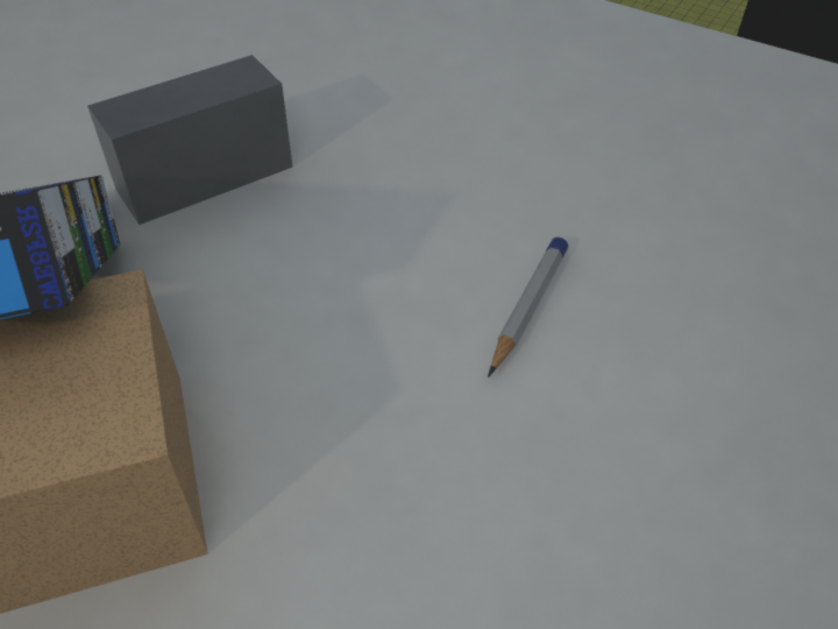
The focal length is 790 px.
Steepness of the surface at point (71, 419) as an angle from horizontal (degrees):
0°
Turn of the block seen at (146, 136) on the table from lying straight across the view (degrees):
34°
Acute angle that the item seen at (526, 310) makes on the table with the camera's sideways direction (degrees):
64°
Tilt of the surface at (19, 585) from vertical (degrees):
0°
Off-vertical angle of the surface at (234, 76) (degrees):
90°
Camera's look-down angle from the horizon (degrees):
47°
